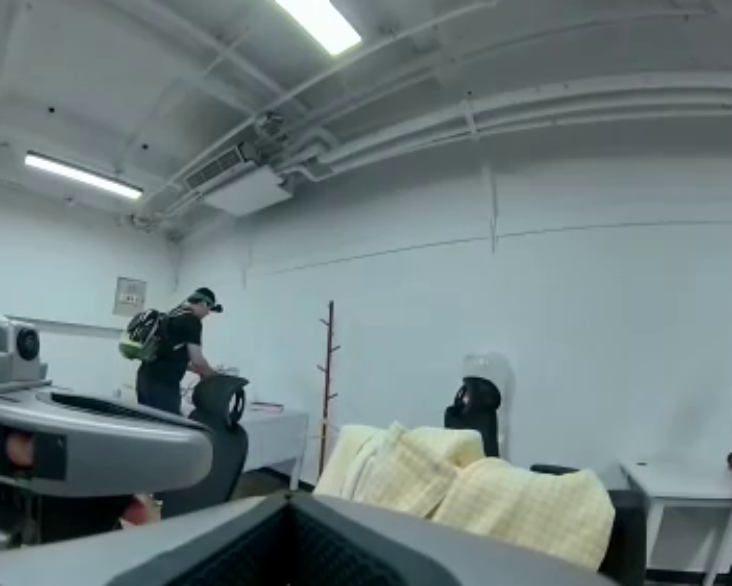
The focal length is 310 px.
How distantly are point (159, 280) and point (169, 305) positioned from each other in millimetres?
406

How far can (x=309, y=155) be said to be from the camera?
2.379 metres

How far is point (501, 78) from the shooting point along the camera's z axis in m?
2.223

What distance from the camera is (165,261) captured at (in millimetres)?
4057

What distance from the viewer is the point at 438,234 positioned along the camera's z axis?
7.810 ft

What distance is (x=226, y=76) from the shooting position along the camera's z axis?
2203 mm

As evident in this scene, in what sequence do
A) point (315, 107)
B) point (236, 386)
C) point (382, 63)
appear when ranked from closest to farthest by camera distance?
point (236, 386) → point (382, 63) → point (315, 107)

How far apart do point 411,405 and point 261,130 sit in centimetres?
255.4

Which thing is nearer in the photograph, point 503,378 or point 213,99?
point 503,378

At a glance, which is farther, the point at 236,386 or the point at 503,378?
the point at 503,378

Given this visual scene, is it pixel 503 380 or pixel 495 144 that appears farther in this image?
pixel 495 144

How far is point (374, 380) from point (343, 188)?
5.803 ft

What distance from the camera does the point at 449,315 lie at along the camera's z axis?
2208 millimetres

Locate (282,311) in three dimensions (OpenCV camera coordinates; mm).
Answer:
(-802, 176, 2972)

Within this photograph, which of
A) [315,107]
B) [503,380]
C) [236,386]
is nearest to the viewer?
[236,386]

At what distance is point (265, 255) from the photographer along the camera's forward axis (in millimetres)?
3273

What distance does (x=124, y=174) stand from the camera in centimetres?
280.5

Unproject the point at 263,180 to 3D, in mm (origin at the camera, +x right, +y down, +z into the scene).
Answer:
(-889, -1042, 2707)

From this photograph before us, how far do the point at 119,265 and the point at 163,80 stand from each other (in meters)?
2.579

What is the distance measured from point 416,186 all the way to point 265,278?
68.09 inches

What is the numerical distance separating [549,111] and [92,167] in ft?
13.075

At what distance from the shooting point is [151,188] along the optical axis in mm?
3203

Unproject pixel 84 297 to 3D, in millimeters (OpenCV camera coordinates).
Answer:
(-3491, -52, 2996)
